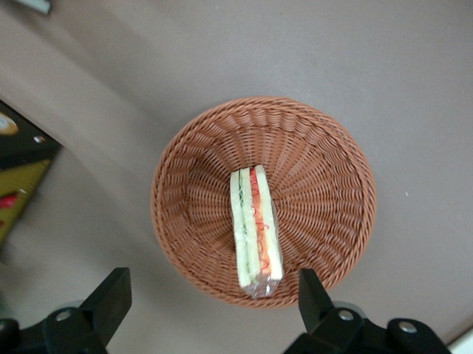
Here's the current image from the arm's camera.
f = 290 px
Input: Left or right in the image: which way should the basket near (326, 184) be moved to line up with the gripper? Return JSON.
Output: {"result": "left"}
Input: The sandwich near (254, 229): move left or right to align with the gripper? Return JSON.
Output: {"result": "left"}
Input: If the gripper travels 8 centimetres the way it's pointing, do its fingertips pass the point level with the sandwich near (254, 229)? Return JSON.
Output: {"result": false}
